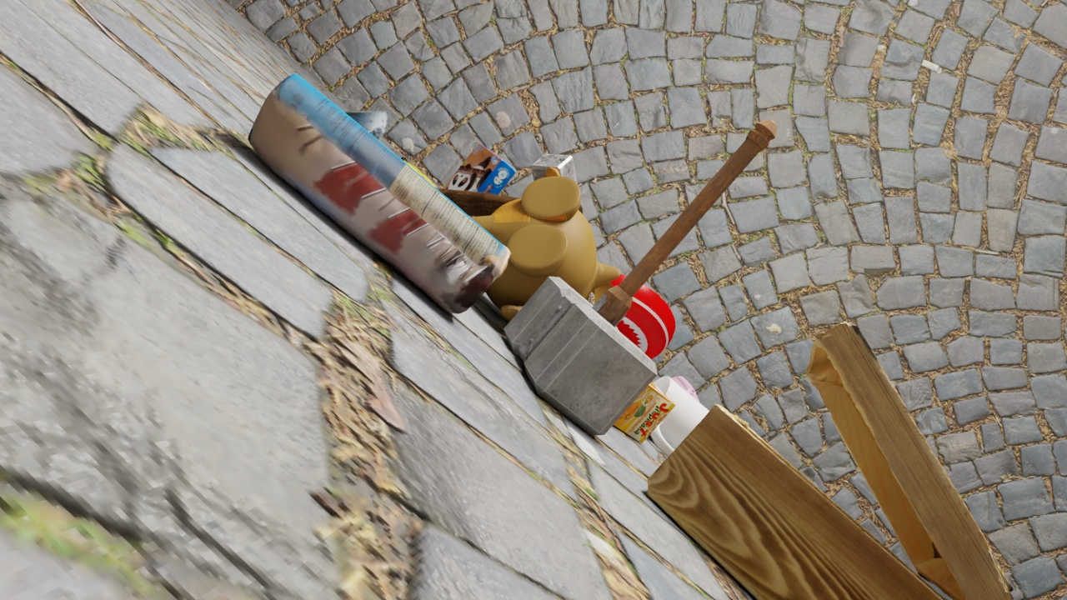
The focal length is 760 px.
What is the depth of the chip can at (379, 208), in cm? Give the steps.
Edge pixels: (263, 102), (488, 289)
Actual size across the line of sight ≈ 24.3 cm
Size in the image = √((488 − 263)² + (289 − 102)²) = 293 px
Depth = focal length × actual size / size in the image = 760 × 24.3 / 293 = 63.0 cm
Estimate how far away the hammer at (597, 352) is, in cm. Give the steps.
Edge pixels: (505, 333), (776, 126)
Actual size across the line of sight ≈ 31.5 cm
Size in the image = √((776 − 505)² + (333 − 126)²) = 341 px
Depth = focal length × actual size / size in the image = 760 × 31.5 / 341 = 70.2 cm
